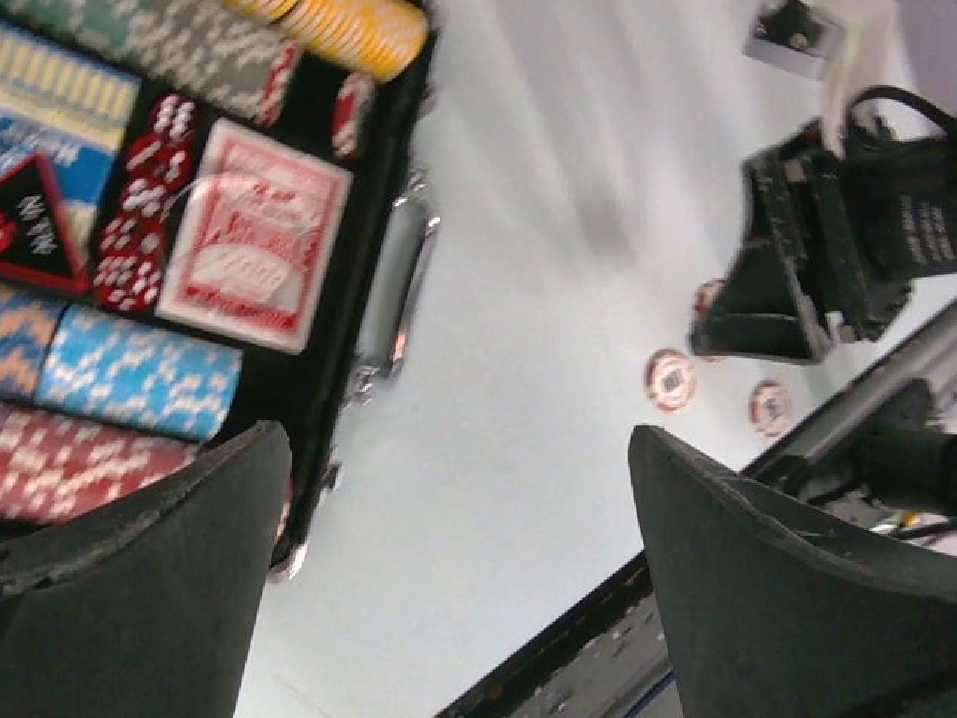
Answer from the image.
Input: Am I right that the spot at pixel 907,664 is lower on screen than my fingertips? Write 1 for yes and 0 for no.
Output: 1.
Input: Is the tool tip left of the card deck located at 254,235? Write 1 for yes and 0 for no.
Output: 0
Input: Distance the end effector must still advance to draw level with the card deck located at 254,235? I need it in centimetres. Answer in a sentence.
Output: In the pointing direction, the distance still to close between the jaws and the card deck located at 254,235 is 14.5 centimeters.
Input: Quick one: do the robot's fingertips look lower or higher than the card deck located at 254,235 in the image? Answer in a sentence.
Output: The robot's fingertips are lower in the image.
